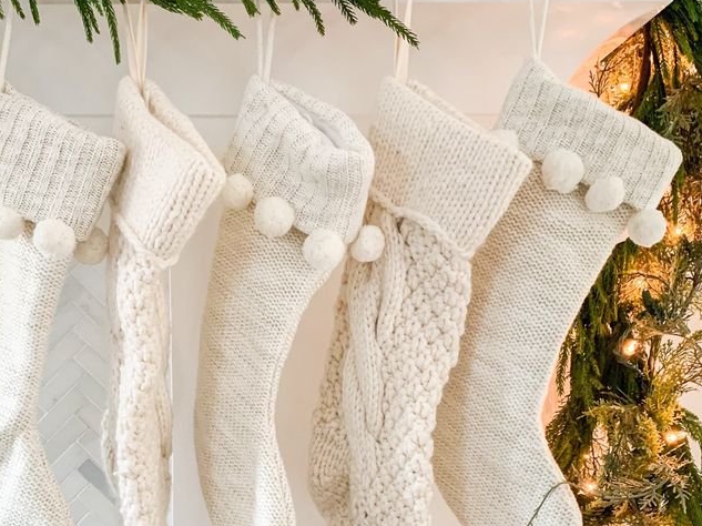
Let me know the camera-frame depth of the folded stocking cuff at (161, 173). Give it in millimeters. 1152 mm.
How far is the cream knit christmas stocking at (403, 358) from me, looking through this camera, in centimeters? 122.3 cm.
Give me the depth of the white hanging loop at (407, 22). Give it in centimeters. 124.1 cm.
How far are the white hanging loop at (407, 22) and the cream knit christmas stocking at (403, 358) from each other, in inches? 11.9 in.
